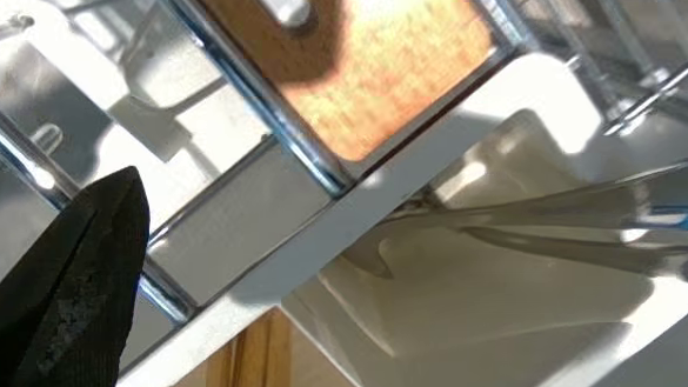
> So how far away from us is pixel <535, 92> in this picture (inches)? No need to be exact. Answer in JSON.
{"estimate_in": 6}
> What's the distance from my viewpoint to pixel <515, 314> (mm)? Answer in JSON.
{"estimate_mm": 211}
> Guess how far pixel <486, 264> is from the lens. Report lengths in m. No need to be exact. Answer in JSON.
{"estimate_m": 0.24}
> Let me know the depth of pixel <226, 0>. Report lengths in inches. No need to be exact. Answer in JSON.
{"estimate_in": 6}
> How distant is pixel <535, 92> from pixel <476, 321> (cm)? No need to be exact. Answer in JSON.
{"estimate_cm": 8}
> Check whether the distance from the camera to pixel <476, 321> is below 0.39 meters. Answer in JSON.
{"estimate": true}
